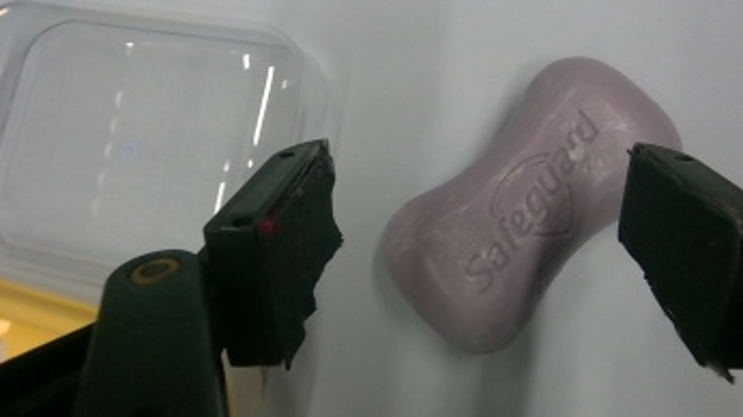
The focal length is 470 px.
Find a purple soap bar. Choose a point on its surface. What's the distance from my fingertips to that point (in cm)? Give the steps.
Where the fingertips would meet: at (478, 186), depth: about 11.2 cm
Purple soap bar: at (482, 239), depth: about 12.6 cm
Ahead = object depth - fingertip depth = 12.6 - 11.2 = 1.4 cm
Right of the fingertips: about 0.2 cm
Down from the fingertips: about 1.5 cm
Total distance = sqrt(ahead^2 + right^2 + down^2) = sqrt(1.4^2 + 0.2^2 + 1.5^2) = 2.1 cm
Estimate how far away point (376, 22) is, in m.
0.175
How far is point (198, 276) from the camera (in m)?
0.066
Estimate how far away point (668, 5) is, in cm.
16.2
